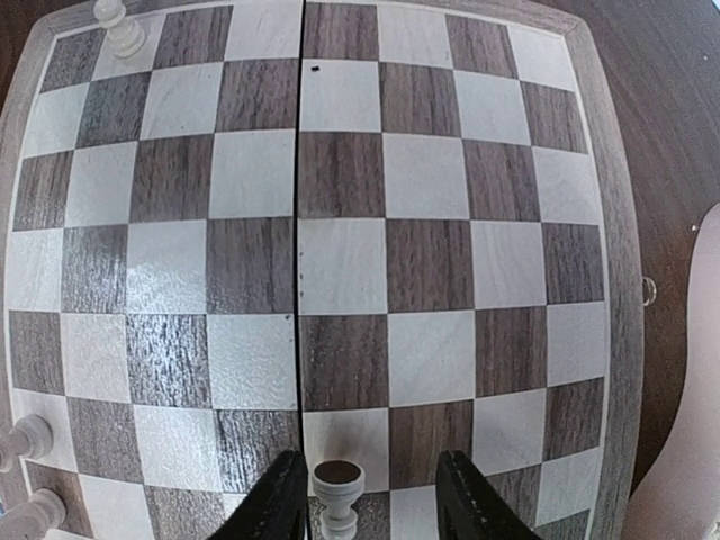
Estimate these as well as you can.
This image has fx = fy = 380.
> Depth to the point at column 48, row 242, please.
0.107 metres.
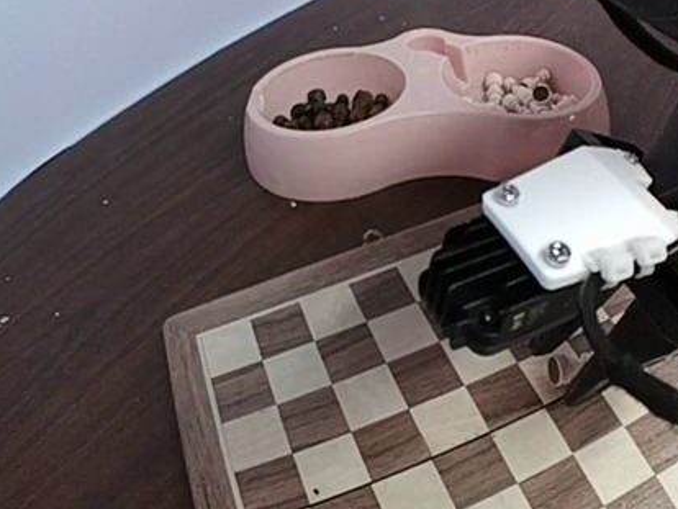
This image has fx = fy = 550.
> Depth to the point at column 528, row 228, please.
0.145 metres.
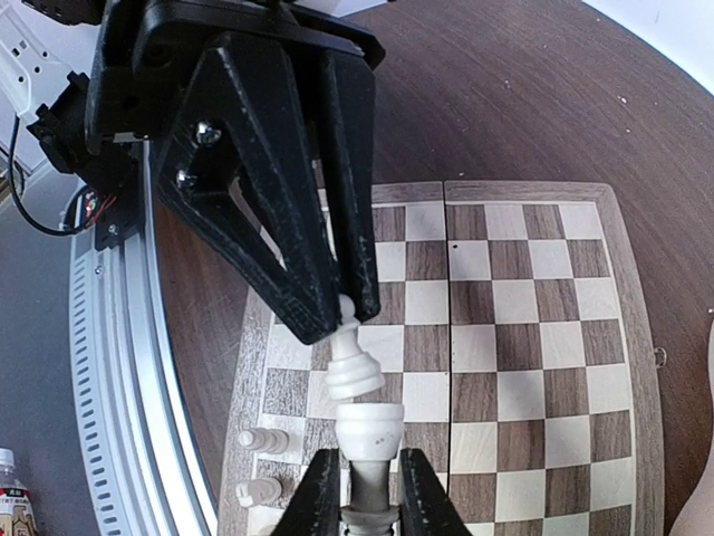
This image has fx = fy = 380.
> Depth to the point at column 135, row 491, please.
0.229 metres.
